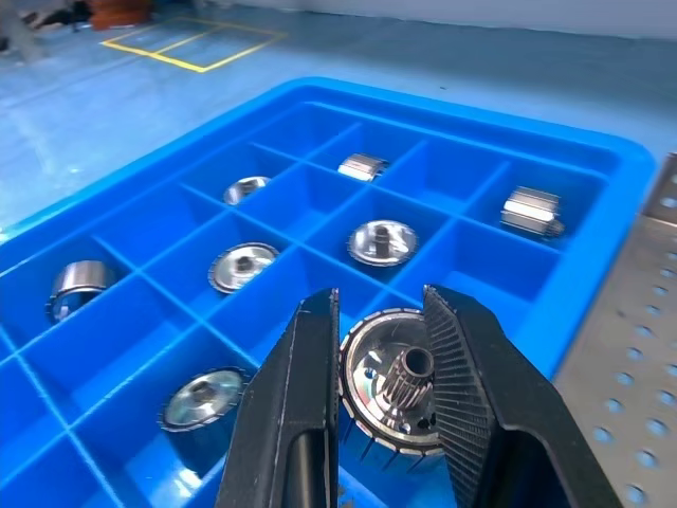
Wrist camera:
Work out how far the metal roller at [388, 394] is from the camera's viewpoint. Looks like 105 millimetres.
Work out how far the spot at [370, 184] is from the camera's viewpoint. Looks like 223 millimetres.
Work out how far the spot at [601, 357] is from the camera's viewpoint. Looks like 177 millimetres.
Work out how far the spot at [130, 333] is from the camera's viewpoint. Looks like 198 millimetres.
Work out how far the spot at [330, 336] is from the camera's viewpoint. Looks like 75 millimetres.
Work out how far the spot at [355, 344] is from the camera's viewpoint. Looks like 119 millimetres.
